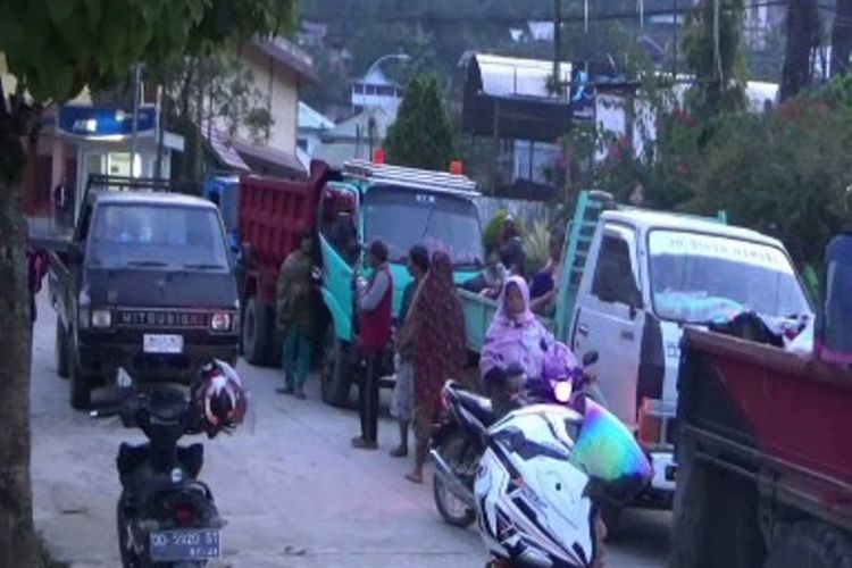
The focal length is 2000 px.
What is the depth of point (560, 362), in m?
13.117
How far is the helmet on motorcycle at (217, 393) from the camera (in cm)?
929.7
